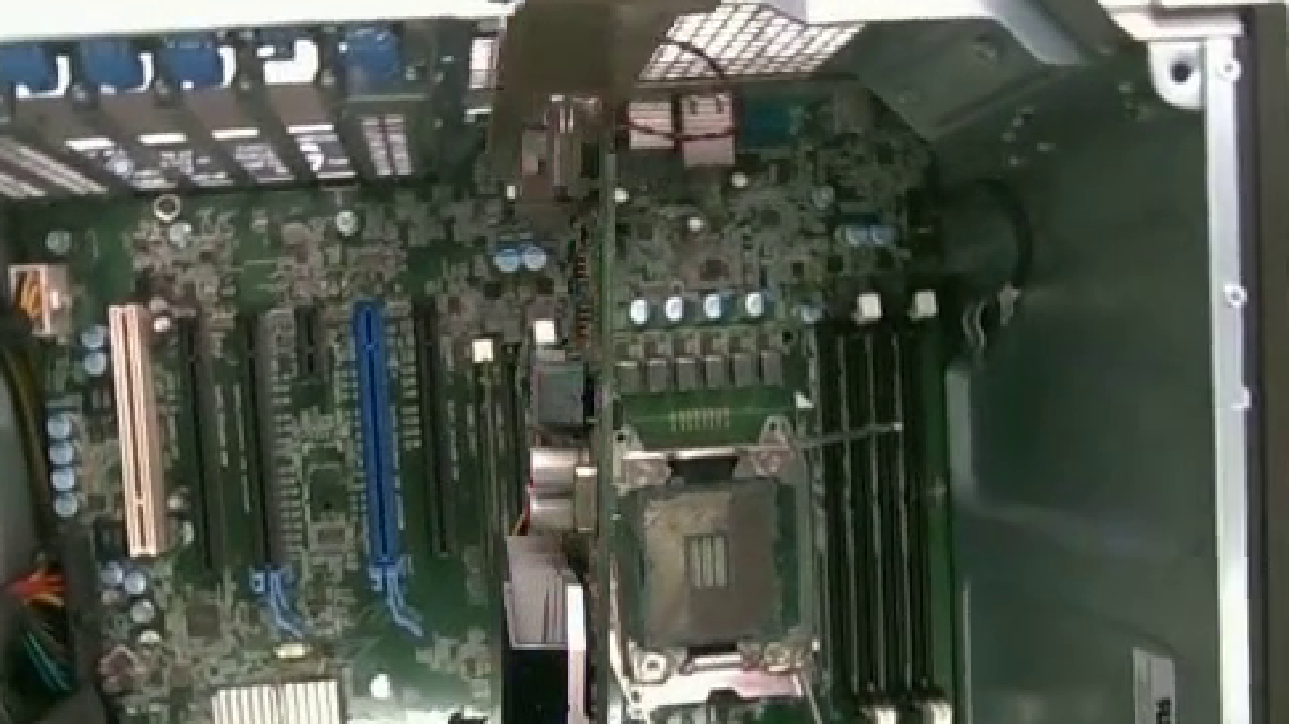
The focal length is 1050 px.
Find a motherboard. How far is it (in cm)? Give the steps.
Pixel: (287, 375)
Endpoints: (58, 518), (942, 464)
Span in pixels = √((942 − 58)² + (518 − 464)²) = 886 px
Actual span ≈ 31.7 cm
Depth = focal length × actual span ÷ span in pixels = 1050 × 31.7 ÷ 886 = 37.6 cm
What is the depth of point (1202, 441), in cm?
23.8
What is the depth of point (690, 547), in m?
0.377
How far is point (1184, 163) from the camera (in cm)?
23.8
